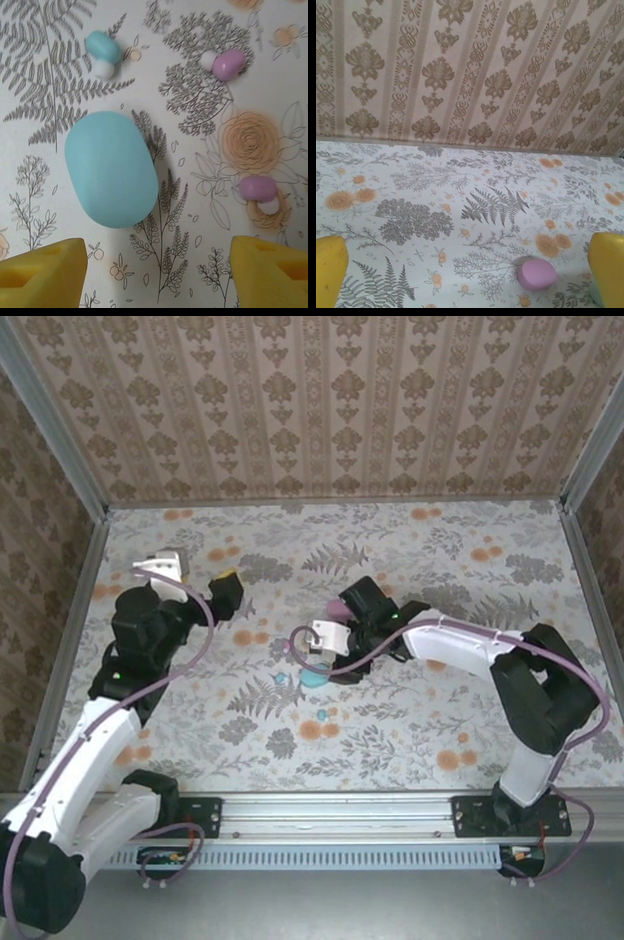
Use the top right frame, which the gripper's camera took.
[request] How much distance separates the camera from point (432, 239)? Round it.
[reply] 0.40 m
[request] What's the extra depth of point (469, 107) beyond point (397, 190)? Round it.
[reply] 0.14 m
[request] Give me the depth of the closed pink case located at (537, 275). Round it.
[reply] 0.37 m
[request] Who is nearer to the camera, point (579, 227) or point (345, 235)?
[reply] point (345, 235)
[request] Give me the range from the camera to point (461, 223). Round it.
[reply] 0.44 m
